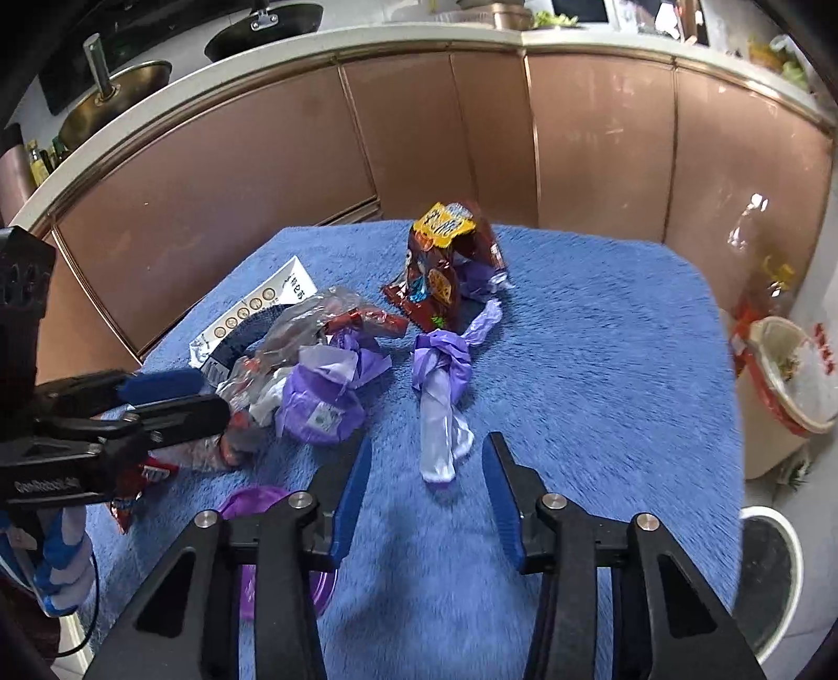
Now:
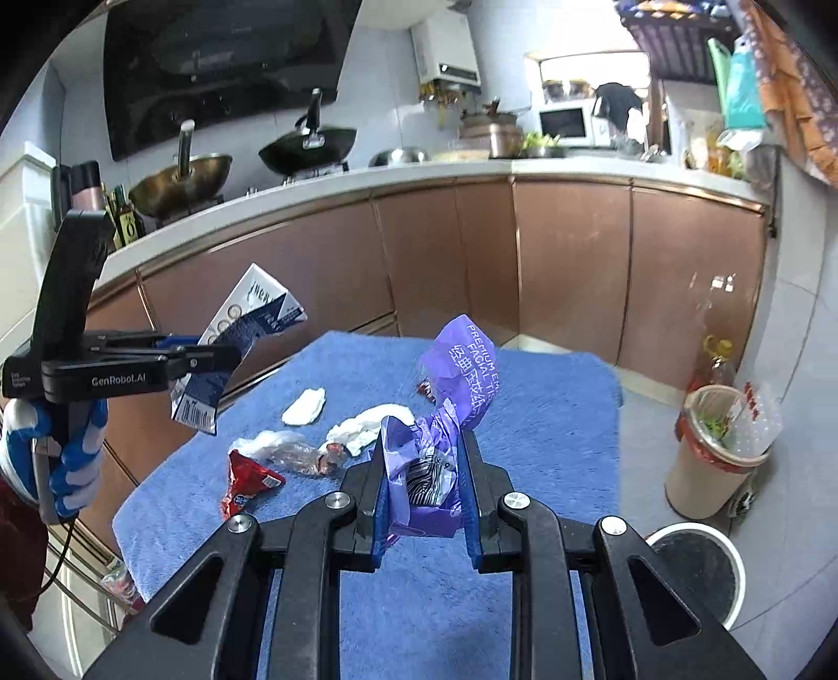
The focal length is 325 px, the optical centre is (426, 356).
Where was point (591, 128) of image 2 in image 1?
[614, 13]
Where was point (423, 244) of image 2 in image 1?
[412, 116]
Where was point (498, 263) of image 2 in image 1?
[511, 147]
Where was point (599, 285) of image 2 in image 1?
[635, 178]
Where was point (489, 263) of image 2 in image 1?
[499, 145]
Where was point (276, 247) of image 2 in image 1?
[209, 135]
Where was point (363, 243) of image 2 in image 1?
[328, 117]
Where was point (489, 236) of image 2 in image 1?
[497, 113]
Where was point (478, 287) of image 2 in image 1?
[486, 172]
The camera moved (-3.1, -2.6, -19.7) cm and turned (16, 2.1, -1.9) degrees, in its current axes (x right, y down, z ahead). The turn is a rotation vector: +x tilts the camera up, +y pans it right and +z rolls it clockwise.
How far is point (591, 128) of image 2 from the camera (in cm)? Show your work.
Match in image 1: (614, 13)
Lens distortion: too large to triangulate
Estimated depth ≈ 104.9 cm
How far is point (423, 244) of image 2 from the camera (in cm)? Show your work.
Match in image 1: (412, 116)
Lens distortion: too large to triangulate
Estimated depth ≈ 86.5 cm
